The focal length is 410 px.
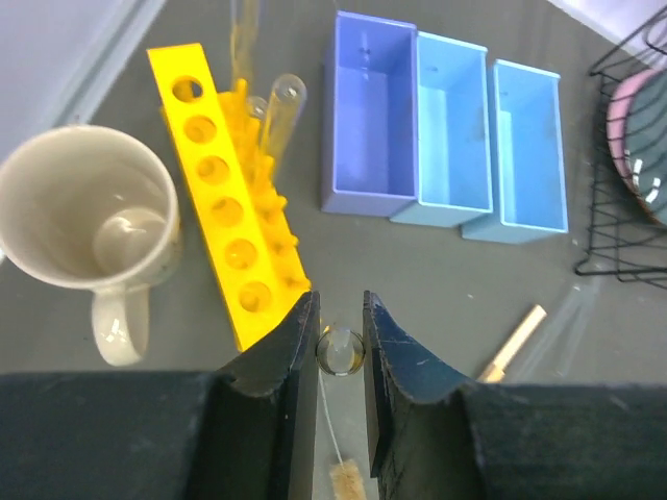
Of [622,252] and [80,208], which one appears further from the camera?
[622,252]

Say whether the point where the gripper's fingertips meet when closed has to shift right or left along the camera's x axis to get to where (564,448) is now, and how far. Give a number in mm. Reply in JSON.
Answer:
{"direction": "right", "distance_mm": 16}

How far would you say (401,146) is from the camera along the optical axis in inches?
15.26

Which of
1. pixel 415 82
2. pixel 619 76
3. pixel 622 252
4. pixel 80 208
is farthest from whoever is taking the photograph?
pixel 619 76

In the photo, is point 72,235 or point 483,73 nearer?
point 72,235

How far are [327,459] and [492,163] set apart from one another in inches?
12.37

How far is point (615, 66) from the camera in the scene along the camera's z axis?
0.542 metres

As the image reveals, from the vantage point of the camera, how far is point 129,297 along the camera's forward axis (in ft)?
0.803

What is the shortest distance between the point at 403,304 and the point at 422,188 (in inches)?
4.92

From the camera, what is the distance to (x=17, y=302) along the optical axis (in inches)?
12.75

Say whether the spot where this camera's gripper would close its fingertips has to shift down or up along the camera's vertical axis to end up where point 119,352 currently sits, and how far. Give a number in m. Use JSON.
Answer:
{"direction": "down", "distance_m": 0.040}

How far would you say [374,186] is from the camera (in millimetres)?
416

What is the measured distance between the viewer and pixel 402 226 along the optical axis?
42.3 cm

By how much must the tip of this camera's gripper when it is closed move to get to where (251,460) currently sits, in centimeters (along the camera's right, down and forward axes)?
(-1.2, 0.7, -10.0)

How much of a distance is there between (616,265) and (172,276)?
0.501 meters

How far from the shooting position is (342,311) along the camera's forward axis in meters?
0.391

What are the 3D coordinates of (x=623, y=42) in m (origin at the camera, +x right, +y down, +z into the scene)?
(0.366, -0.268, 0.518)

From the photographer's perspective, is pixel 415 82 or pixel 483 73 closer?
pixel 415 82

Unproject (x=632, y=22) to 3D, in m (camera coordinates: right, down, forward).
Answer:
(0.395, -0.307, 0.543)

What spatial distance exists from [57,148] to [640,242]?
60.3 cm

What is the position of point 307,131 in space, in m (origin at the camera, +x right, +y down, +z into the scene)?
(-0.031, -0.121, 0.413)

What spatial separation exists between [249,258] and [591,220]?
42.0 cm

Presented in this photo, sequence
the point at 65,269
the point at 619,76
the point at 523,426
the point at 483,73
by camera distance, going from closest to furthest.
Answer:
the point at 523,426, the point at 65,269, the point at 483,73, the point at 619,76

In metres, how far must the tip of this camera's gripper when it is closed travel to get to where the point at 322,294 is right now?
0.242

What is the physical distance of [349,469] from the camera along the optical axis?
0.355m

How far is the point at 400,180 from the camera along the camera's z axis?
15.18 inches

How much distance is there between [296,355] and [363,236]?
324 mm
